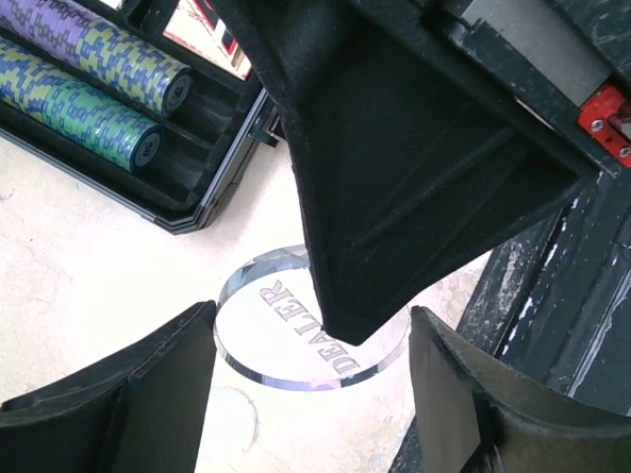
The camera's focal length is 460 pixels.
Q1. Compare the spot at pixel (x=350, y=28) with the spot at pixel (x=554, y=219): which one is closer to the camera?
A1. The spot at pixel (x=350, y=28).

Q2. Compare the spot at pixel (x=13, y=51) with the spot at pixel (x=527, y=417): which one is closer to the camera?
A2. The spot at pixel (x=527, y=417).

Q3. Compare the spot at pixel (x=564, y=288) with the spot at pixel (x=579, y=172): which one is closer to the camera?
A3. The spot at pixel (x=579, y=172).

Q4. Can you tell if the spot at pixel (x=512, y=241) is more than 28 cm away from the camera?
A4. Yes.

